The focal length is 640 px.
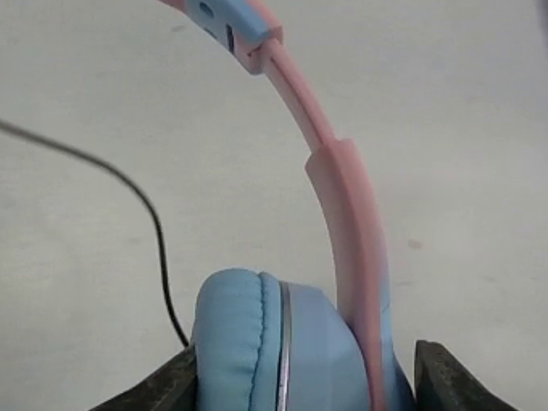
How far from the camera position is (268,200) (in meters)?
0.39

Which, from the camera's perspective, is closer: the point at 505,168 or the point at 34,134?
the point at 34,134

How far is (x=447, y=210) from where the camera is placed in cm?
51.1

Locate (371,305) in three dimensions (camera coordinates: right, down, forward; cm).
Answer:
(2.1, 2.1, 13.3)

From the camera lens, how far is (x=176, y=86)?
36.6 centimetres

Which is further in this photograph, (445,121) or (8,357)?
(445,121)

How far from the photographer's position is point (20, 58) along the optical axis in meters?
0.31

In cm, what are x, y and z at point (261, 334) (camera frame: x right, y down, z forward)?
(-0.2, 2.5, 12.3)

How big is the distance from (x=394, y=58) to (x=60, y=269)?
1.066 feet

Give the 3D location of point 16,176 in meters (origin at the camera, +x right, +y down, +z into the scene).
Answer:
(-0.113, -0.012, 0.295)

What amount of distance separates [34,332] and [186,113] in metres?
0.15

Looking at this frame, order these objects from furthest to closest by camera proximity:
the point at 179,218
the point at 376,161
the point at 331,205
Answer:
the point at 376,161
the point at 179,218
the point at 331,205

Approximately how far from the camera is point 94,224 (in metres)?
0.31

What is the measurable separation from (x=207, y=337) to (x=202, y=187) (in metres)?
0.24

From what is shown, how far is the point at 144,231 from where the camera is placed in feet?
1.08

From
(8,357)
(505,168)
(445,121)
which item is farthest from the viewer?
(505,168)

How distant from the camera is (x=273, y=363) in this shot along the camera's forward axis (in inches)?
4.63

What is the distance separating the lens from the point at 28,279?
11.26 inches

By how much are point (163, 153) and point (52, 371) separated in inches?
4.97

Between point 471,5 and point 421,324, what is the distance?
0.34 m

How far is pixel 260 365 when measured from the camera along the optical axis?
118mm

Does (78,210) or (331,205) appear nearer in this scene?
(331,205)

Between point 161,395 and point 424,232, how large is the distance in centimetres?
40.5
